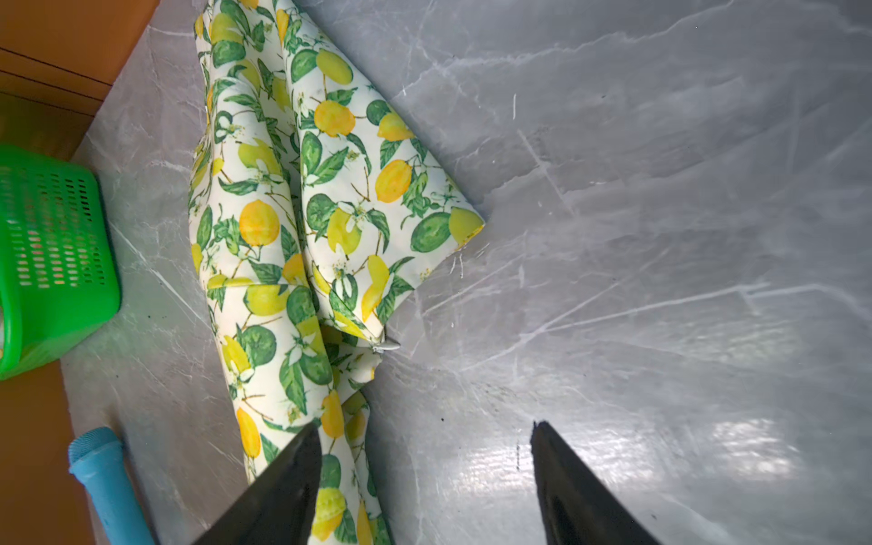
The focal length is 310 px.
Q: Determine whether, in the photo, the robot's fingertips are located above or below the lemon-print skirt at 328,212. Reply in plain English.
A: The robot's fingertips appear below the lemon-print skirt at 328,212 in the photo.
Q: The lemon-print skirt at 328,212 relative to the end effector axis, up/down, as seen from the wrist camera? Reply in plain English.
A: Around 3.6 cm up, I think.
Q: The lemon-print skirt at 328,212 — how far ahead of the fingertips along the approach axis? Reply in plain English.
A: Looks like 10.5 cm.
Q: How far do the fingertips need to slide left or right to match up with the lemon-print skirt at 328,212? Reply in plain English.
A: Approximately 5.7 cm left.
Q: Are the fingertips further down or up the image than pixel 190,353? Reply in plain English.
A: In the image, the fingertips appear further down.
